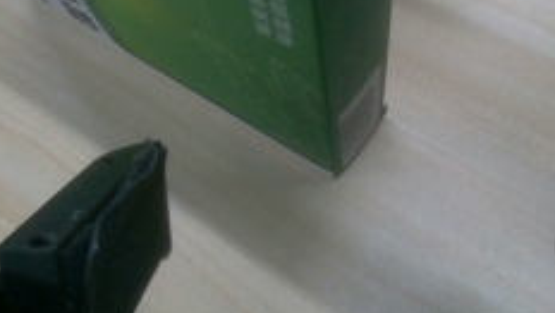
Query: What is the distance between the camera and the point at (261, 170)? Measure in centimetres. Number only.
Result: 16.0
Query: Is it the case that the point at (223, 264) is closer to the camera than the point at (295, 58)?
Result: No.
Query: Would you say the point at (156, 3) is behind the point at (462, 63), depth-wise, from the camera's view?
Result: No.
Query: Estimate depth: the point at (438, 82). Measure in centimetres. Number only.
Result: 16.5
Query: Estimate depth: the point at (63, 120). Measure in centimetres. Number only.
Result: 17.7
